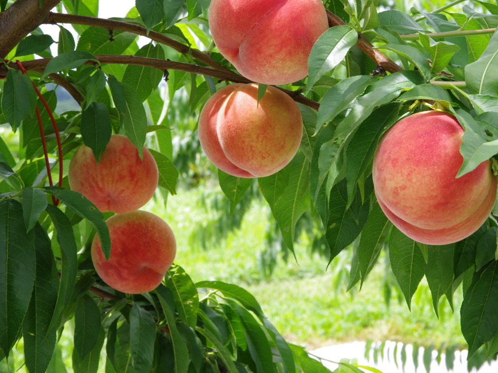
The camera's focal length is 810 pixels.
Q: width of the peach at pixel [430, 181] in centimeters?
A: 8.4 cm
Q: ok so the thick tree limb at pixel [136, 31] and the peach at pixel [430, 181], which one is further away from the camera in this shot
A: The thick tree limb
